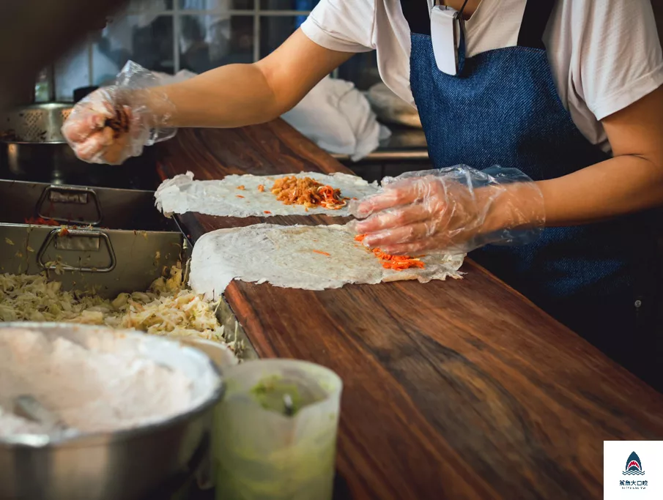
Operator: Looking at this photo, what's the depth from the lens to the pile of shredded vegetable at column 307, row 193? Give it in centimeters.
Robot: approximately 139.8 centimeters
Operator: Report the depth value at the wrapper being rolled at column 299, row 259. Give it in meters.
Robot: approximately 1.195 meters
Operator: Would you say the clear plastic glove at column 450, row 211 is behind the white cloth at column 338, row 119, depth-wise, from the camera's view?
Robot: no
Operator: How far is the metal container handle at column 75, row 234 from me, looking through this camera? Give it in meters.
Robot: approximately 1.231 meters
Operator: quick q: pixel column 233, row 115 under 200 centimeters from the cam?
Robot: yes
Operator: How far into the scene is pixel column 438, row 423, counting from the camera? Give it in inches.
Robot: approximately 36.3 inches
